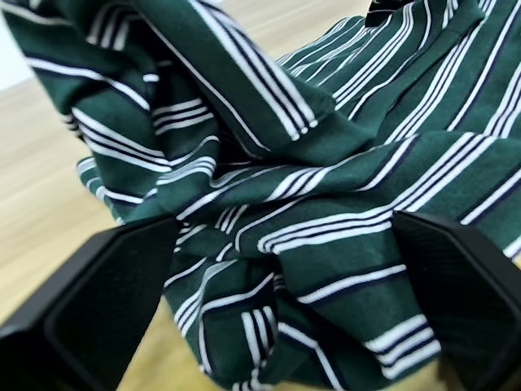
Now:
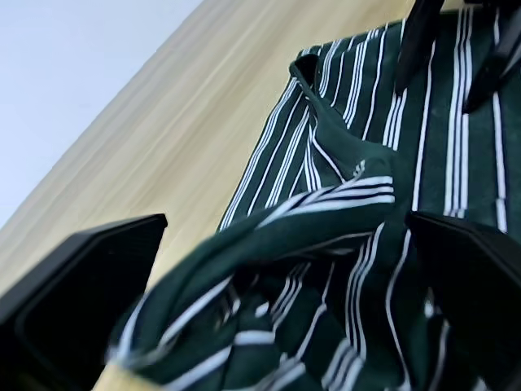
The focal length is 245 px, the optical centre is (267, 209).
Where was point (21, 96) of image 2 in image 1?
out of view
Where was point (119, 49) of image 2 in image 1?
out of view
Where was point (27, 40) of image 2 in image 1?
out of view
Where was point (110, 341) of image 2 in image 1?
on the gripper
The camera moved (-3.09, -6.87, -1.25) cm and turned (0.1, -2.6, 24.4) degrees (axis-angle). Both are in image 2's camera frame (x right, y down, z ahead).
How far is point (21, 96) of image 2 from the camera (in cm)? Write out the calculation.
Match in image 1: out of view, so can't triangulate
Depth ≈ 46.7 cm
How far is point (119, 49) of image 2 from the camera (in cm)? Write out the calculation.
Match in image 1: out of view, so can't triangulate
Depth ≈ 55.5 cm
